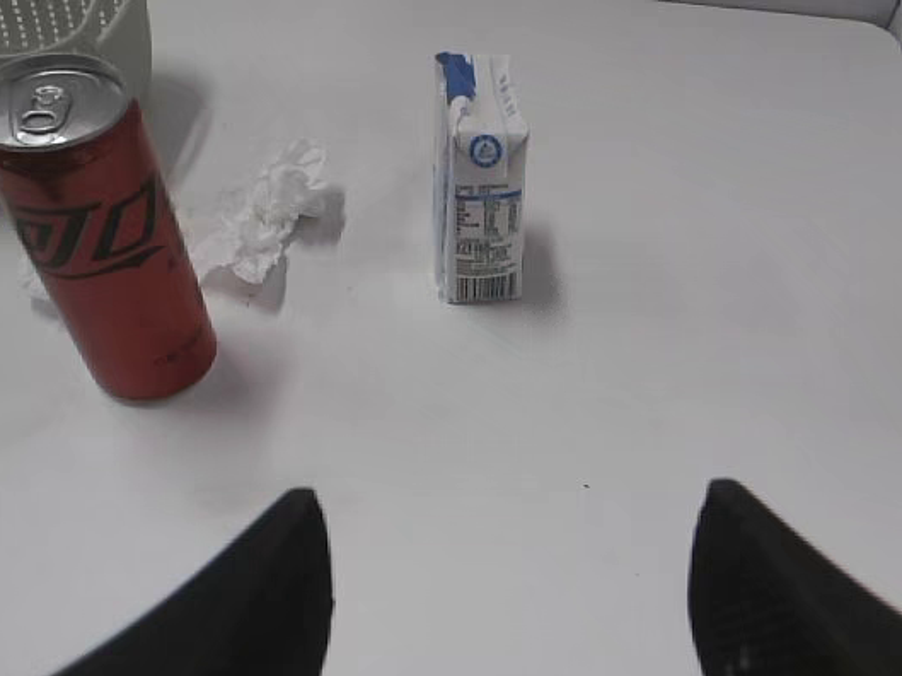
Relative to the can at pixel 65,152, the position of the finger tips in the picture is lower.
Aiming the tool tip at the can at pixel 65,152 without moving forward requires 14.3 centimetres left and 2.7 centimetres up.
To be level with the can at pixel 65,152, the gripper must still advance 18.4 centimetres.
